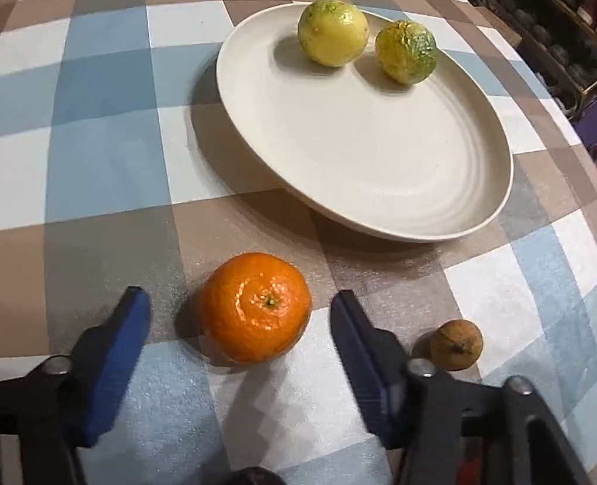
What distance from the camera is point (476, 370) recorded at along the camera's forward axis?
0.18 metres

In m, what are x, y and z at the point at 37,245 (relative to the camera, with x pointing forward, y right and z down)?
(0.150, -0.131, 0.005)

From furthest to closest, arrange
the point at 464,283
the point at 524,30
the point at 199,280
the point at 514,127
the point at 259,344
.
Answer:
the point at 524,30 → the point at 514,127 → the point at 464,283 → the point at 199,280 → the point at 259,344

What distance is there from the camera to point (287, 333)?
13.6cm

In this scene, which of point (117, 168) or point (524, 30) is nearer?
point (117, 168)

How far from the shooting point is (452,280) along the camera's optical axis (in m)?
0.20

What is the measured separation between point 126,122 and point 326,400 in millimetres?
191

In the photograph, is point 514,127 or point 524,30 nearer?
point 514,127

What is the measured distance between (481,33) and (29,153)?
52.2 centimetres

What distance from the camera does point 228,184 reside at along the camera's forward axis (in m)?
0.19

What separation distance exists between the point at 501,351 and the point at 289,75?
23.2 centimetres

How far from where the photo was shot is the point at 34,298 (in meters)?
0.14

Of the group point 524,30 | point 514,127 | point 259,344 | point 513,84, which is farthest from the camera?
point 524,30

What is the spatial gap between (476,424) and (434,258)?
0.14m

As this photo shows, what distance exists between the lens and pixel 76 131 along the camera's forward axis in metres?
0.18

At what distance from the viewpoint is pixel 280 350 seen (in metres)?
0.14

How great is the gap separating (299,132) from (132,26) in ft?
0.57

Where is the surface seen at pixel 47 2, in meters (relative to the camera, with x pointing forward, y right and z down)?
(0.230, -0.237, -0.232)

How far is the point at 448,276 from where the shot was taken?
205 millimetres

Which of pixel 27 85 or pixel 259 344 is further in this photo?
pixel 27 85

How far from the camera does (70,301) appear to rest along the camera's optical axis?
0.14 meters

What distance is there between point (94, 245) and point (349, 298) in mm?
126

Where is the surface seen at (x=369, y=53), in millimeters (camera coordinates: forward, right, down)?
(269, 64, -154)
